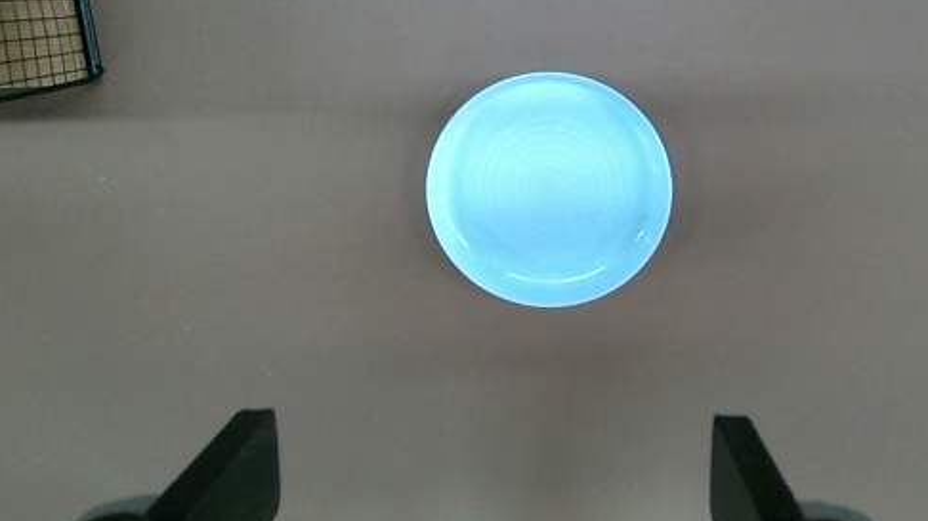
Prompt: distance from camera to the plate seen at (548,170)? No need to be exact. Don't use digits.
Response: Fifty-seven centimetres.

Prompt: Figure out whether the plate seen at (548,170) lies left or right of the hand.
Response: Right.

